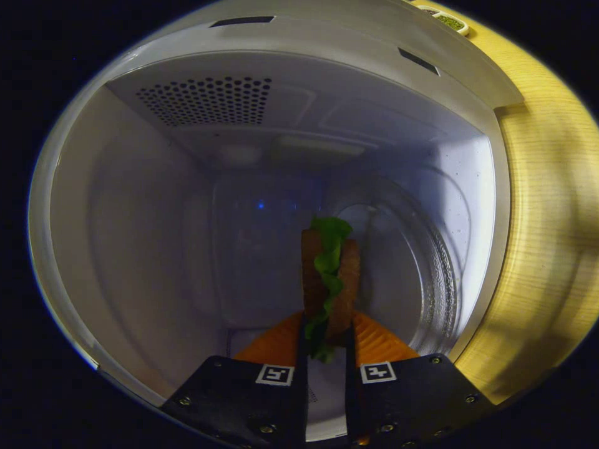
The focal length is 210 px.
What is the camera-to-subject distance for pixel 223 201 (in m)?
0.273

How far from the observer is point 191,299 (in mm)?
207

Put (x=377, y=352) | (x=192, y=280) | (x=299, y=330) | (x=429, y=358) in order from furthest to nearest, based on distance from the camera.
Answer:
(x=192, y=280), (x=299, y=330), (x=377, y=352), (x=429, y=358)

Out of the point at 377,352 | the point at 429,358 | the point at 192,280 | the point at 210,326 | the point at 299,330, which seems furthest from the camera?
the point at 210,326

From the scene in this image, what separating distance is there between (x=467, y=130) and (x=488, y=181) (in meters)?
0.033

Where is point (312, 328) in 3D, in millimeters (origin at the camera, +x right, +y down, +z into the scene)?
(6, 74, 108)

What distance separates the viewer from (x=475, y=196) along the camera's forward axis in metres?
0.073

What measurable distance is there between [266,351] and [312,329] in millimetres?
40

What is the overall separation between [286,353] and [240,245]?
0.764 ft

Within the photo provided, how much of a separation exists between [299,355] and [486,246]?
11.3cm

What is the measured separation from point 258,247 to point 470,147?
290 millimetres

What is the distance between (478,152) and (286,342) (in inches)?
6.09

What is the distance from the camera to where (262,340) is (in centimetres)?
8.8

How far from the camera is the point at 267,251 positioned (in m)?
0.301

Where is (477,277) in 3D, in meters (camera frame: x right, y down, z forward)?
(0.094, 0.032, 0.071)

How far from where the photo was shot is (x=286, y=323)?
0.111 meters

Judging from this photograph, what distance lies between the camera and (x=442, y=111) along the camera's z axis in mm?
57

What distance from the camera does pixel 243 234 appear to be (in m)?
0.289

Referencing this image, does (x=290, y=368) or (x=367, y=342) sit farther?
(x=367, y=342)

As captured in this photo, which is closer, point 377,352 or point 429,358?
point 429,358

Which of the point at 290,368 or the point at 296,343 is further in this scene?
the point at 296,343

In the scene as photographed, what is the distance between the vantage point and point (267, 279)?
0.311 metres

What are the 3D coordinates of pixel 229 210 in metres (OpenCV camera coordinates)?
(-0.103, -0.023, 0.278)
